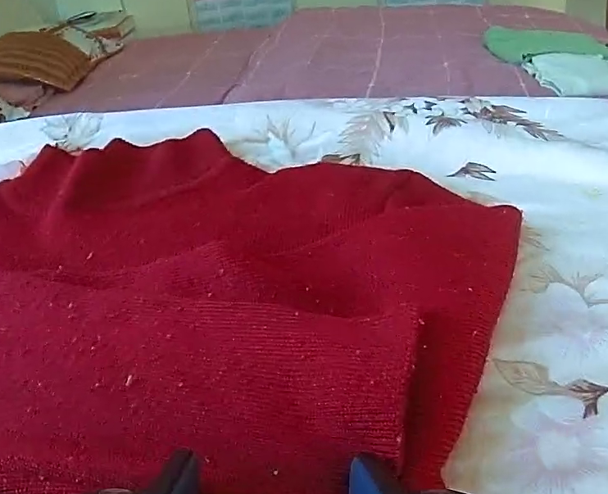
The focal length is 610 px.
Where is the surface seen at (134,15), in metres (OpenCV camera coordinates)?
(-0.689, -0.982, 2.358)

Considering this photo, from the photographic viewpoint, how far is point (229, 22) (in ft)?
7.684

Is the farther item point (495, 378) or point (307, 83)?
point (307, 83)

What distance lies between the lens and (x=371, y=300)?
0.673ft

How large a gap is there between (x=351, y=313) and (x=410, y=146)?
13.9 cm

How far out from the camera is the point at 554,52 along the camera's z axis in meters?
1.221

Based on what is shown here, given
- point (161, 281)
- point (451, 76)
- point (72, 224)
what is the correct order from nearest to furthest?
point (161, 281), point (72, 224), point (451, 76)

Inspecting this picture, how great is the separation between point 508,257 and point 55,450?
16.9 centimetres

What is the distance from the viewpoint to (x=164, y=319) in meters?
0.196

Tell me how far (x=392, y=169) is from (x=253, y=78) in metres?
1.041

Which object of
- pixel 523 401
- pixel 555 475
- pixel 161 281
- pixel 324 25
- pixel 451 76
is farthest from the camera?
pixel 324 25

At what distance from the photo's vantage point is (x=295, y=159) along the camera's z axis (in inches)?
12.18

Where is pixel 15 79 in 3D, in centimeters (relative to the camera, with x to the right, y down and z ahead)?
(-77.8, -48.0, 150.5)

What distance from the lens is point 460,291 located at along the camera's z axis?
0.203 m

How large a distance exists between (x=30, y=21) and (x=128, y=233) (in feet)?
7.311

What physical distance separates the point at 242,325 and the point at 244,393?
27mm

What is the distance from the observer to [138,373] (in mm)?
178

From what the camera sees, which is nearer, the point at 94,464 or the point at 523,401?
the point at 94,464

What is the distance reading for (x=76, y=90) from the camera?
5.110ft

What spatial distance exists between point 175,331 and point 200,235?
2.75 inches

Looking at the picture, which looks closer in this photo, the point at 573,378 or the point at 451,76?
the point at 573,378

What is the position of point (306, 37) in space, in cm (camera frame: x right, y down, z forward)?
(1.0, -53.7, 149.9)

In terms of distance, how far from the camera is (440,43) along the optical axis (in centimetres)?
137.1
